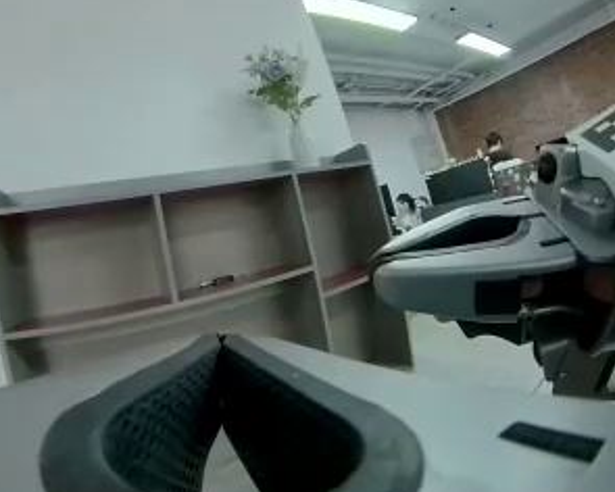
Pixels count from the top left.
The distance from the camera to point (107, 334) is 579mm.
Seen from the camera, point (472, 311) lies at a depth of 162mm.
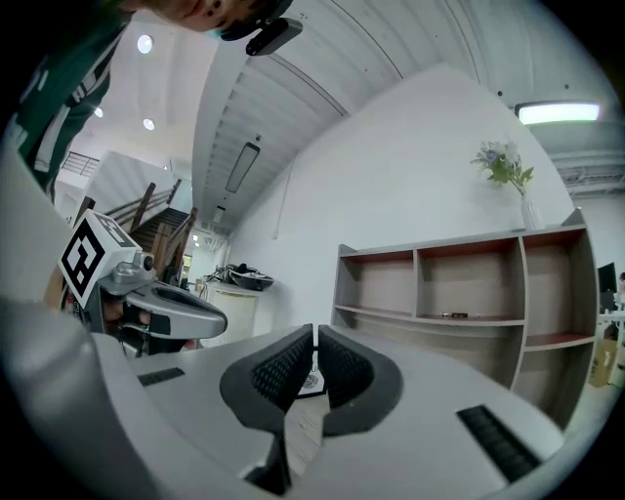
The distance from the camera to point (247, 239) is 2444mm.
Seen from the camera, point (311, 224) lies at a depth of 1112mm.
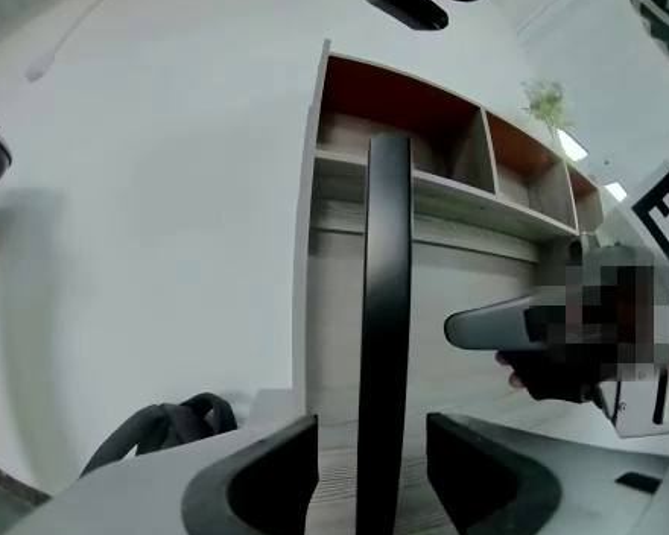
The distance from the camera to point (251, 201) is 405mm.
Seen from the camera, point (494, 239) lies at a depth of 463mm.
